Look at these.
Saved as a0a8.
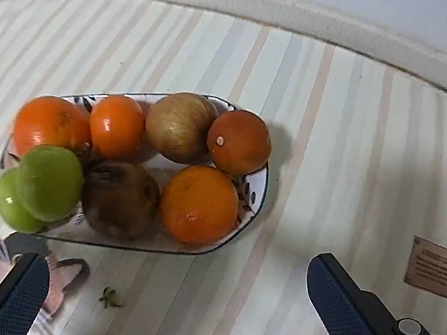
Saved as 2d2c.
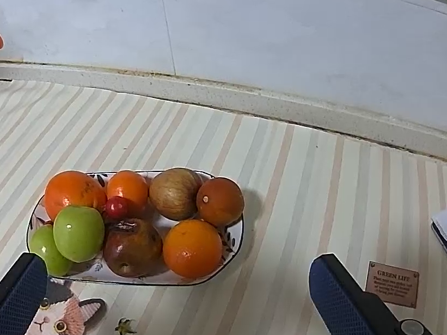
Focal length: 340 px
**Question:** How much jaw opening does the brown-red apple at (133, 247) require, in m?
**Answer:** 0.063 m.

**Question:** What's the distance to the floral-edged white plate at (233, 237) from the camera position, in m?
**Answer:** 0.377 m.

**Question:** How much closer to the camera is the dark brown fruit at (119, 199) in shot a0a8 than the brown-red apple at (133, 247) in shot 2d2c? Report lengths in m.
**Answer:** 0.082 m.

